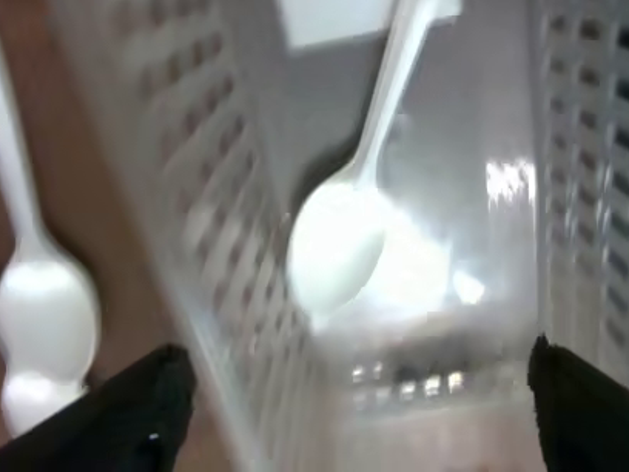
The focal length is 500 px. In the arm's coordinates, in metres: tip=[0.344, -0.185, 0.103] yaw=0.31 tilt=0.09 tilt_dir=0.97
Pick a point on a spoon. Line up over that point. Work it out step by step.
Spoon: at (344, 215)
Where the gripper would land: (335, 181)
Error right in the image ≈ 0.003 m
Error up in the image ≈ -0.014 m
Image right, in the arm's axes = (cos(yaw), sin(yaw)) = (cos(0.31), sin(0.31)) = (0.952, 0.305)
Image up, in the arm's axes = (-sin(yaw), cos(yaw)) = (-0.305, 0.952)
Move = error right · image right + error up · image up = 0.003 · (0.952, 0.305) + (-0.014) · (-0.305, 0.952) = (0.007, -0.012) m
Target = tip + move = (0.344, -0.185) + (0.007, -0.012) = (0.351, -0.197) m
Distance to move = √(0.007² + (-0.012)²) = 0.014 m
Lined up already (within 0.02 m)? 0.014 < 0.02, so yes
